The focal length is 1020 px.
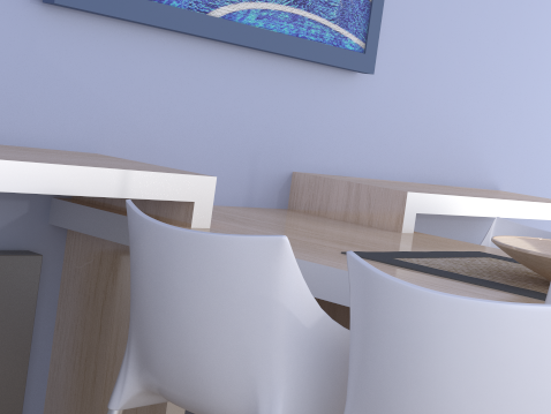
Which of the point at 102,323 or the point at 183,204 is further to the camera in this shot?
the point at 102,323

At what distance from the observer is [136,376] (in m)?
2.09

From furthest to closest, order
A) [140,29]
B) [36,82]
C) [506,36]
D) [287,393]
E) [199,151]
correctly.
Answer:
1. [506,36]
2. [199,151]
3. [140,29]
4. [36,82]
5. [287,393]

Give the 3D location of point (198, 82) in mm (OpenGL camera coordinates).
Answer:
(-218, 356, -2942)

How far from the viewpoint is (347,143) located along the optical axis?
11.4ft

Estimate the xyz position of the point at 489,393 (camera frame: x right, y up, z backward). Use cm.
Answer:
(31, -27, -146)

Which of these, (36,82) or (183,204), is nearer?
(183,204)

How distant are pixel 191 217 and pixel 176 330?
51 centimetres

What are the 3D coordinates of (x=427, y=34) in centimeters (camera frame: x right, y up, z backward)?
(55, 63, -369)

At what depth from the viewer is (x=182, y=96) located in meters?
2.91

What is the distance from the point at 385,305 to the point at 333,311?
5.21ft

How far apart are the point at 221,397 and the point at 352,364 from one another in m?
0.31

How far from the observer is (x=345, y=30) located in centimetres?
326

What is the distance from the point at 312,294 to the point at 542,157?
105 inches

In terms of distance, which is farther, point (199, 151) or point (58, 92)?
point (199, 151)

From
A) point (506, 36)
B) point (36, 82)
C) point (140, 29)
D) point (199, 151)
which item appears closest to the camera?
point (36, 82)

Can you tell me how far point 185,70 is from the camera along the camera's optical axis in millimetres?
2898

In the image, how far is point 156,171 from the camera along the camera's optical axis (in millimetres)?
2310

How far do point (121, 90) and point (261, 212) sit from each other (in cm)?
56

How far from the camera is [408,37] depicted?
11.9 ft

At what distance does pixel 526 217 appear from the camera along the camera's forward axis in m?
3.50

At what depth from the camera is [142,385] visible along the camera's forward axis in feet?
6.89

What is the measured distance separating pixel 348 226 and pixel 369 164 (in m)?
0.65
